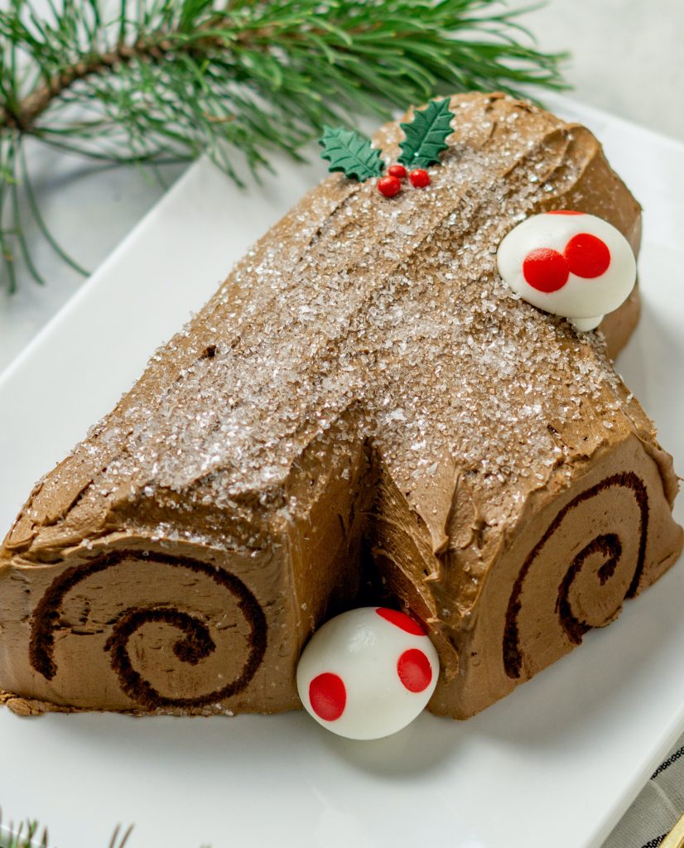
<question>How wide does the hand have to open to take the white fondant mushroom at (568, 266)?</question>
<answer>1.6 inches.</answer>
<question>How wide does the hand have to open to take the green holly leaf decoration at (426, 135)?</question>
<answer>0.6 inches.</answer>
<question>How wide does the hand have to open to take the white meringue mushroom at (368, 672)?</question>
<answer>1.6 inches.</answer>
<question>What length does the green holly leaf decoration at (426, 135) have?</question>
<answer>1.0 inches.</answer>
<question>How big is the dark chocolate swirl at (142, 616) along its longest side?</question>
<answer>2.7 inches.</answer>
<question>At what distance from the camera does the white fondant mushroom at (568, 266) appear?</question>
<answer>20.0 inches.</answer>
